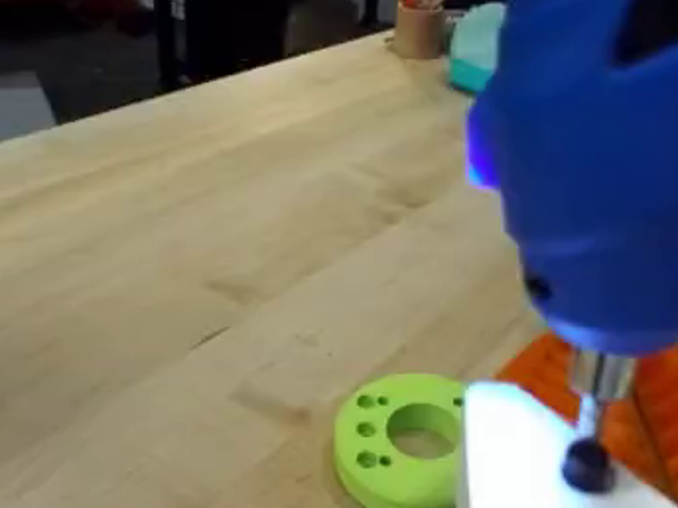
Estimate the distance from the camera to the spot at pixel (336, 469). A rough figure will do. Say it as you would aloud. Three hundred forty-four millimetres.
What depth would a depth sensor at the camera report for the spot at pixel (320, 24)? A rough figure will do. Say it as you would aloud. Two thousand ninety-two millimetres.
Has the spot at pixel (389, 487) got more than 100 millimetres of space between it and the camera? Yes.
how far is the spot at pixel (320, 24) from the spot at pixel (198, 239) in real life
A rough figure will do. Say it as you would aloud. One thousand seven hundred twelve millimetres.
